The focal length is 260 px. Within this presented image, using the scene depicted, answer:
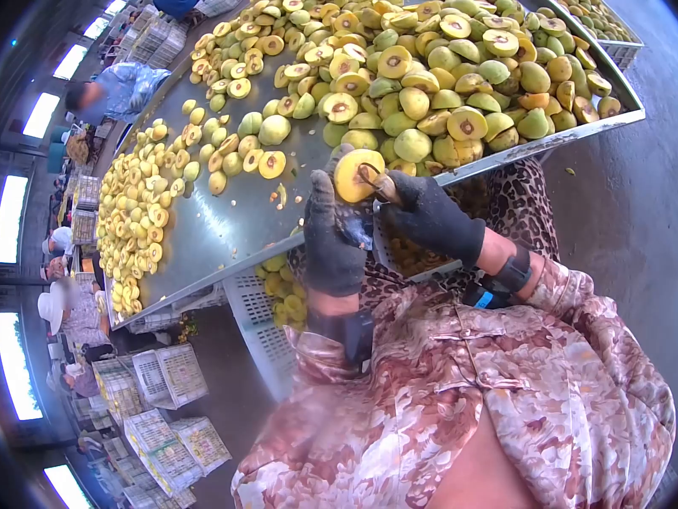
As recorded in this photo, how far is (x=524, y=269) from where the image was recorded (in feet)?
0.76

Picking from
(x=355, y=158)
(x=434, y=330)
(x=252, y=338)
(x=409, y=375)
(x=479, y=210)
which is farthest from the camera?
(x=252, y=338)

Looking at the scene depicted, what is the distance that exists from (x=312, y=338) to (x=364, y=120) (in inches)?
14.63

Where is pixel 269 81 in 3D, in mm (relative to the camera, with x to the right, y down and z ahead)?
(-196, -466, 574)

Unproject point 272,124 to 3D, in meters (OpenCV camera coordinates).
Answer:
(-0.151, -0.286, 0.514)

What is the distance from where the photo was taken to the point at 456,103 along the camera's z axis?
345mm

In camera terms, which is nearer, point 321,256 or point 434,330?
point 434,330

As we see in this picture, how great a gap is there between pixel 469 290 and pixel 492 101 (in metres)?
0.31

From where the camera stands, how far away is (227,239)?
2.071 ft

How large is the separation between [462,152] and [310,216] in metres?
0.27

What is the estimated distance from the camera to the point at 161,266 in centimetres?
77.0

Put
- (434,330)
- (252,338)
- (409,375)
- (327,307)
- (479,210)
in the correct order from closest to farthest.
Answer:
(409,375) < (434,330) < (327,307) < (479,210) < (252,338)

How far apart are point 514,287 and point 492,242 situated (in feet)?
0.20

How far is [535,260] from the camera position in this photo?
0.23m

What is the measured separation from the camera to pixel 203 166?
2.176ft

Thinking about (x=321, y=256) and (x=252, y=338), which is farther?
(x=252, y=338)

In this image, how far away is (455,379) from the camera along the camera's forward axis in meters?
0.16

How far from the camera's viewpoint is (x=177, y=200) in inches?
28.64

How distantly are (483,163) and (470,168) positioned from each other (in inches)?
0.97

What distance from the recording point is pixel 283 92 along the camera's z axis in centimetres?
56.2

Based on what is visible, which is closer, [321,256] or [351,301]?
[321,256]

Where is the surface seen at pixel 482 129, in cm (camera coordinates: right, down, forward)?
(21.5, -19.1, 31.9)

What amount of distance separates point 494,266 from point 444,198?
0.306 feet
